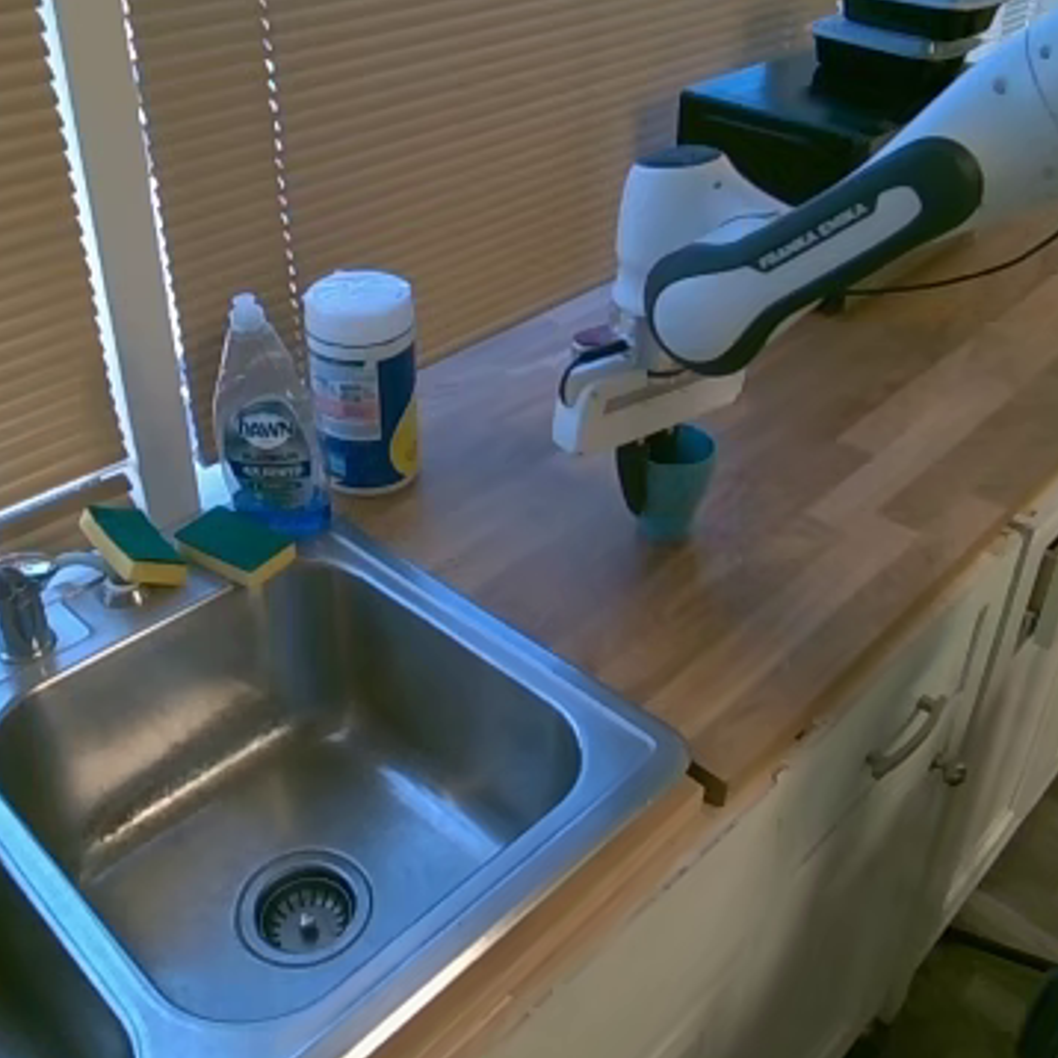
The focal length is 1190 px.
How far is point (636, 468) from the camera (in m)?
1.078
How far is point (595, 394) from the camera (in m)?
0.993
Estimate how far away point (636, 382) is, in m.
1.016
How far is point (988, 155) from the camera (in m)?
0.733
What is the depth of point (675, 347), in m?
0.866
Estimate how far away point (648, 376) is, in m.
1.018
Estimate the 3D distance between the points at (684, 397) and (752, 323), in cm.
23.3
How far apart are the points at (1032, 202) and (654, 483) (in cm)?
44.1
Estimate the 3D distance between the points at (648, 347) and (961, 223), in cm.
29.4
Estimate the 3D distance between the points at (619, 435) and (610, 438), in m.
0.010
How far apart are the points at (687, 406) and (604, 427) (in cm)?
9.5
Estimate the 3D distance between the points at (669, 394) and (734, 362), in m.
0.192
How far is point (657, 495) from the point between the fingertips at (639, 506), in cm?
2.2
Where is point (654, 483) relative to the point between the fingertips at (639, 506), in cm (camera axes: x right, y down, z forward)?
1.1, -2.4, -2.0
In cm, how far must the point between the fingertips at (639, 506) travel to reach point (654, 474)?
4.1
